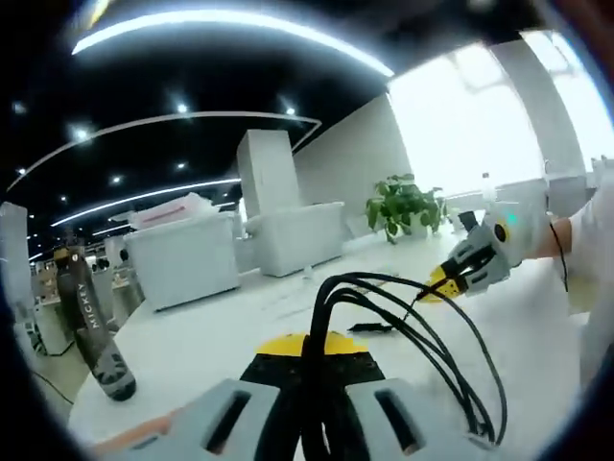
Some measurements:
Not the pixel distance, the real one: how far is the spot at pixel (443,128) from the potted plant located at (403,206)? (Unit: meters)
2.02
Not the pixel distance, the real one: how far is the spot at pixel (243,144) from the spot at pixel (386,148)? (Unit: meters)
2.33
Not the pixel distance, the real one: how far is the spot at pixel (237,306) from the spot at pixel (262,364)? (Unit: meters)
0.49
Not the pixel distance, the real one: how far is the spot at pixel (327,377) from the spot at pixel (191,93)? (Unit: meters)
3.03
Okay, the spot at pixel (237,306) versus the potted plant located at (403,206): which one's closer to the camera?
spot at pixel (237,306)
